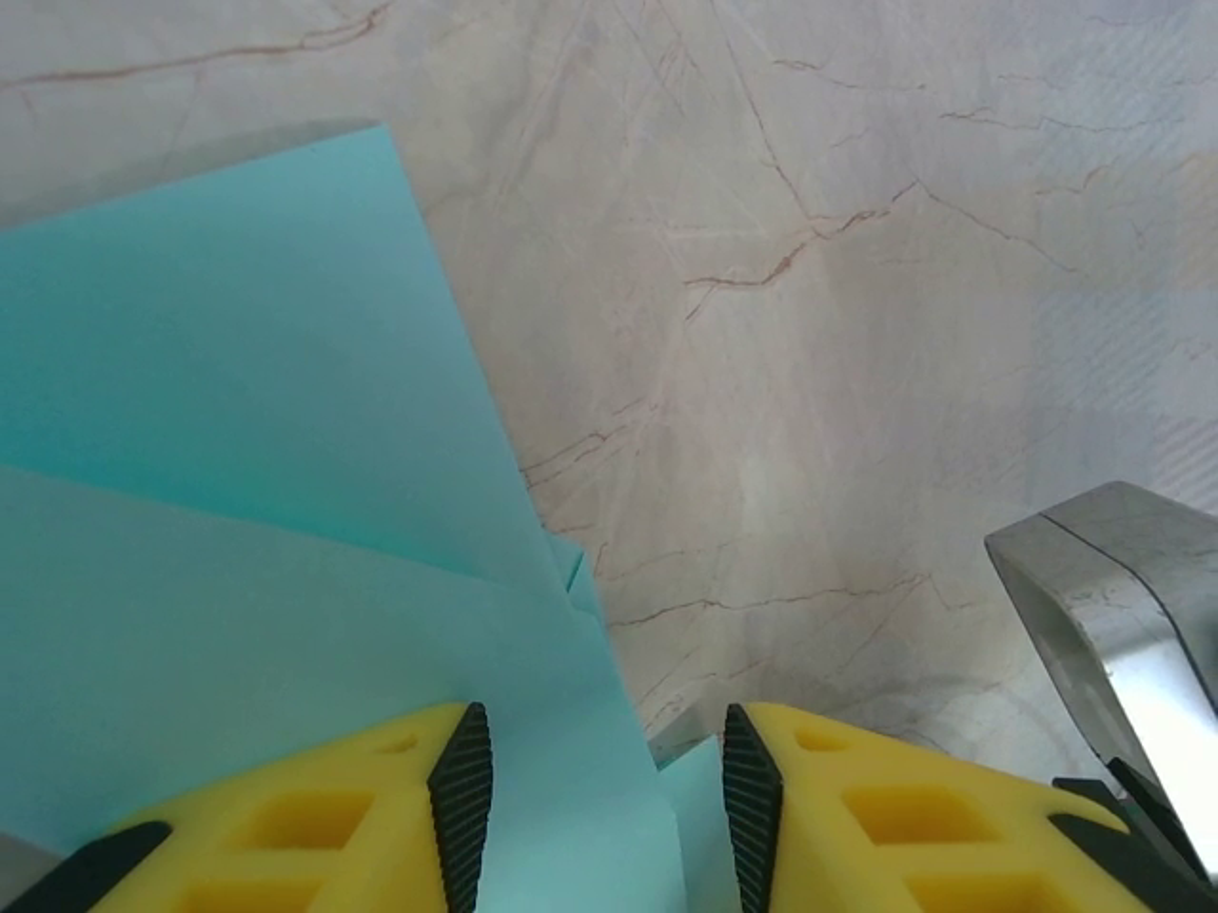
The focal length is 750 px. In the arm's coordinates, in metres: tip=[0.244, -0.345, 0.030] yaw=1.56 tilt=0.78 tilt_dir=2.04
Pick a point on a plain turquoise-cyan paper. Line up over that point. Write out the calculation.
Plain turquoise-cyan paper: at (276, 546)
Spot straight below the gripper: (549, 711)
Error right in the image: about -0.034 m
Error up in the image: about 0.029 m
Image right, in the arm's axes = (cos(yaw), sin(yaw)) = (cos(1.56), sin(1.56)) = (0.011, 1.000)
Image up, in the arm's axes = (-sin(yaw), cos(yaw)) = (-1.000, 0.011)
Move = error right * image right + error up * image up = -0.034 * (0.011, 1.000) + 0.029 * (-1.000, 0.011) = (-0.029, -0.034) m
Target = tip + move = (0.244, -0.345) + (-0.029, -0.034) = (0.215, -0.379) m
Length of the move = sqrt((-0.029)^2 + (-0.034)^2) = 0.045 m
Lined up before the move (within 0.02 m)? 0.045 >= 0.02, so no
